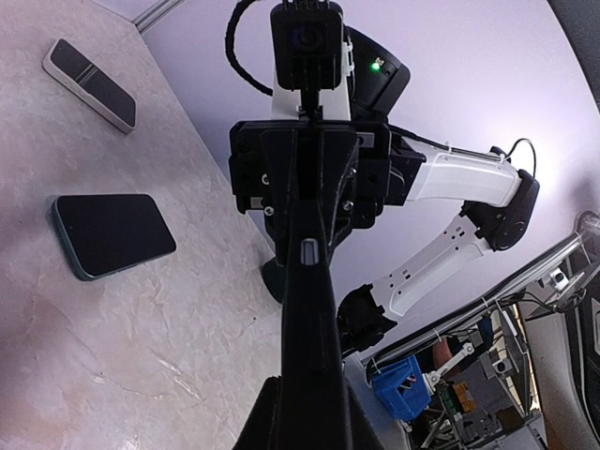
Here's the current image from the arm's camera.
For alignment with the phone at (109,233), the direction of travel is left.
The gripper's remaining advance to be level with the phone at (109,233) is 0.159 m.
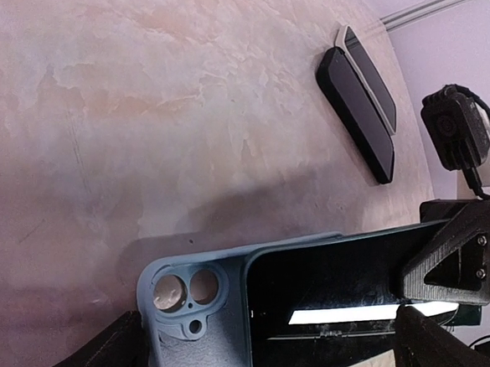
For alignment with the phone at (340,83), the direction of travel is right.
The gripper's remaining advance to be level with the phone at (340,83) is 0.212 m.
